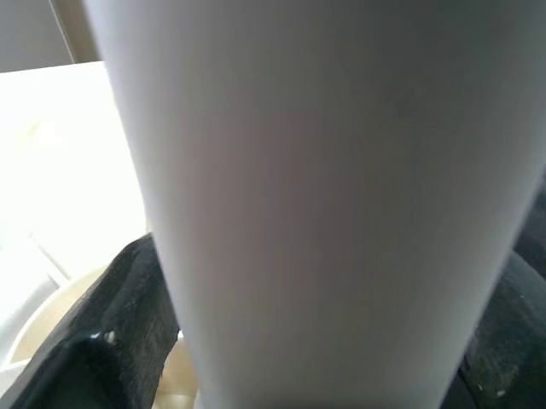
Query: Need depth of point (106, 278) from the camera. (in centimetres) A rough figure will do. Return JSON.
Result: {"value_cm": 6}
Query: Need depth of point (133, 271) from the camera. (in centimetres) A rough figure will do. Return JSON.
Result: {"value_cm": 6}
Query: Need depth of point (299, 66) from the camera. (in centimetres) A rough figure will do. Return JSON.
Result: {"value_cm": 4}
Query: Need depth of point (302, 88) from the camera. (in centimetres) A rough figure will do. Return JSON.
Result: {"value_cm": 4}
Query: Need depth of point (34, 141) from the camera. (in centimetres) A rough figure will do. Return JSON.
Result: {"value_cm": 31}
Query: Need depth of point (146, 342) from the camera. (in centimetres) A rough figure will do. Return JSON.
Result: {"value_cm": 6}
